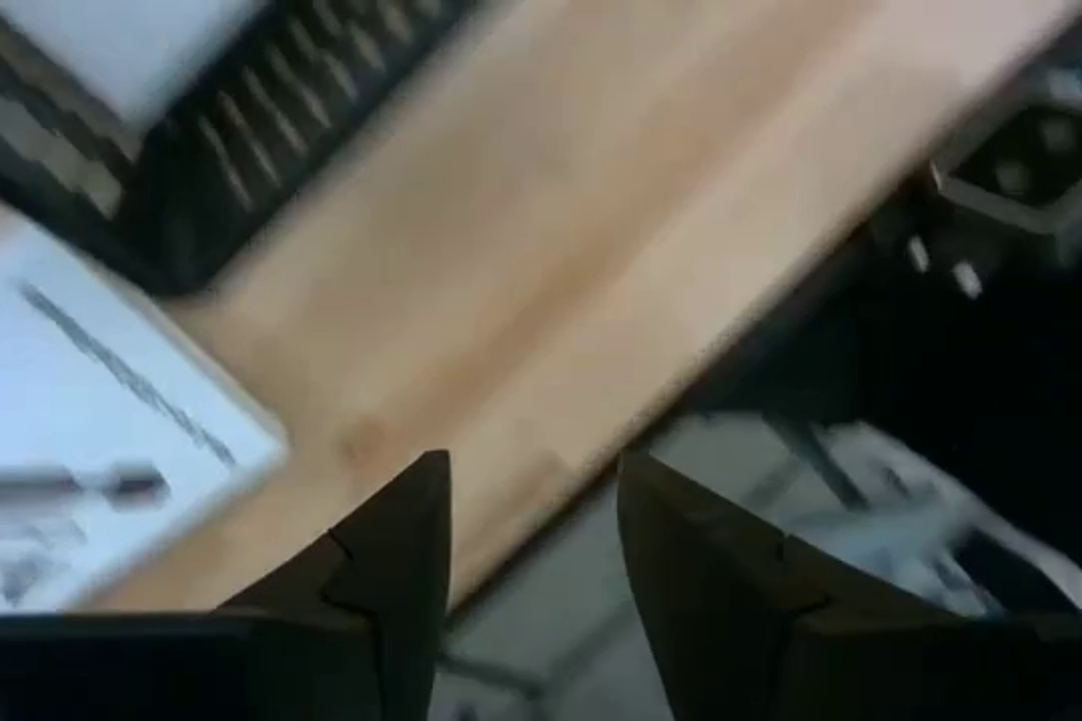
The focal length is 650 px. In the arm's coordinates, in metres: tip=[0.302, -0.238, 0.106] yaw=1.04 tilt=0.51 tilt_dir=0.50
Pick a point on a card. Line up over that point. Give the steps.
Card: at (3, 429)
Where the gripper would land: (328, 212)
Error right in the image ≈ -0.105 m
Error up in the image ≈ -0.040 m
Image right, in the arm's axes = (cos(yaw), sin(yaw)) = (cos(1.04), sin(1.04)) = (0.506, 0.862)
Image up, in the arm's axes = (-sin(yaw), cos(yaw)) = (-0.862, 0.506)
Move = error right × image right + error up × image up = -0.105 × (0.506, 0.862) + (-0.040) × (-0.862, 0.506) = (-0.019, -0.111) m
New position = tip + move = (0.302, -0.238) + (-0.019, -0.111) = (0.283, -0.349) m
Length of the move = √((-0.019)² + (-0.111)²) = 0.113 m
Already lined up (within 0.02 m)? 0.113 ≥ 0.02, so no
